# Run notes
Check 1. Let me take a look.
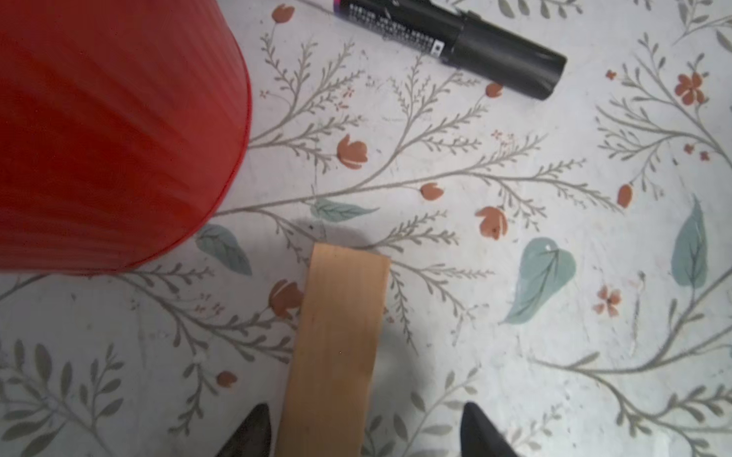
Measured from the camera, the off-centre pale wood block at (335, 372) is 10.0cm away.
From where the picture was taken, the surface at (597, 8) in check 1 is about 13.5cm away.
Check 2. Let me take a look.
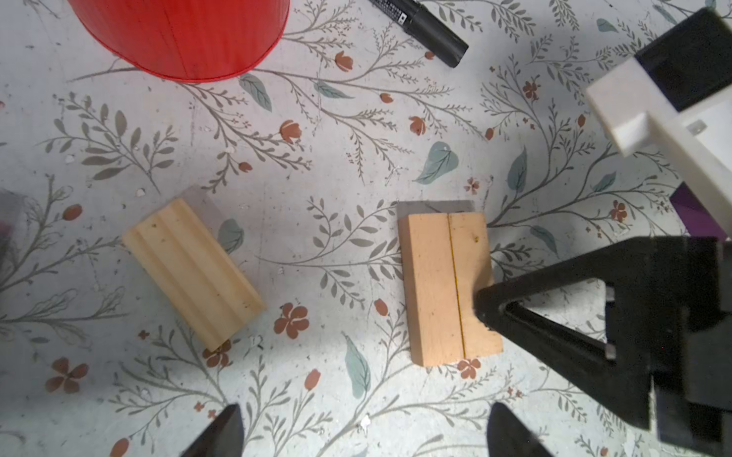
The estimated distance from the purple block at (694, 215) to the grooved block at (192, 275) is 34.9cm.
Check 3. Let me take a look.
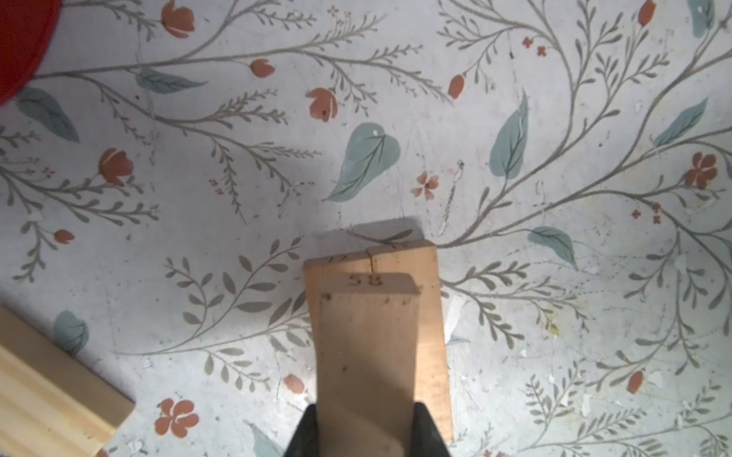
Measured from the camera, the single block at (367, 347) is 8.0cm away.
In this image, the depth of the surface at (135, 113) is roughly 12.0cm.
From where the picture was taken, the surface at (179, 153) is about 12.3cm away.
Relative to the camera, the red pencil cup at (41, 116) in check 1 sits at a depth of 5.0cm.
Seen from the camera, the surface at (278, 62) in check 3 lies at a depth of 12.3cm.
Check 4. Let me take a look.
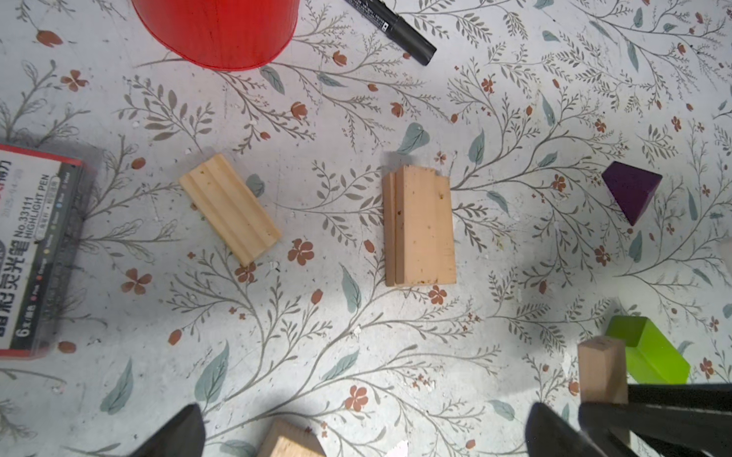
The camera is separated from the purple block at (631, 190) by 31.6cm.
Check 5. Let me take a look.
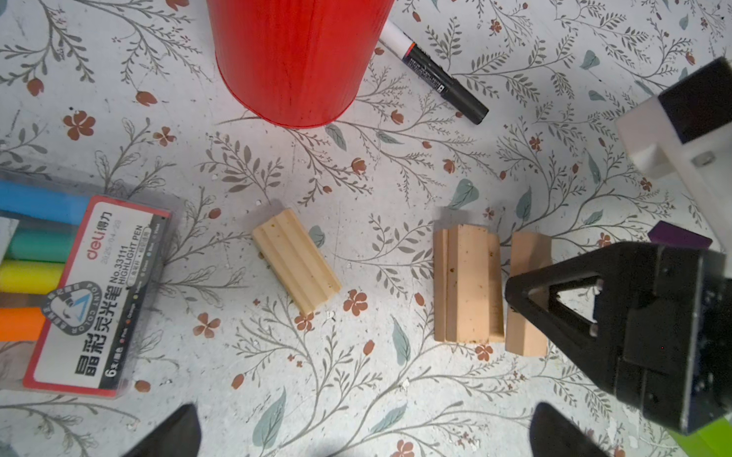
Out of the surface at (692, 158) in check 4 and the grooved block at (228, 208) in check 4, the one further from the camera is the surface at (692, 158) in check 4.
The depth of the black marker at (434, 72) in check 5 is 27.2cm.
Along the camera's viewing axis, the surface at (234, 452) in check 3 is 13.8cm out.
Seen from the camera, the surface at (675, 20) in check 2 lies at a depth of 30.5cm.
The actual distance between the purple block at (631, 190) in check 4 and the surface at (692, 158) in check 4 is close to 15.0cm.
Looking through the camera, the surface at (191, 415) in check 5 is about 8.9cm away.
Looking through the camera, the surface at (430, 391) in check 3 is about 12.9cm away.
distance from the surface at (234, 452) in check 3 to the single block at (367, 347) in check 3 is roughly 10.1cm
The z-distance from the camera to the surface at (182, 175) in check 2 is 16.3cm.
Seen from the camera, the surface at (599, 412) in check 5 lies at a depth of 27.0cm.
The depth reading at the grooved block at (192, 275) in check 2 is 14.5cm.
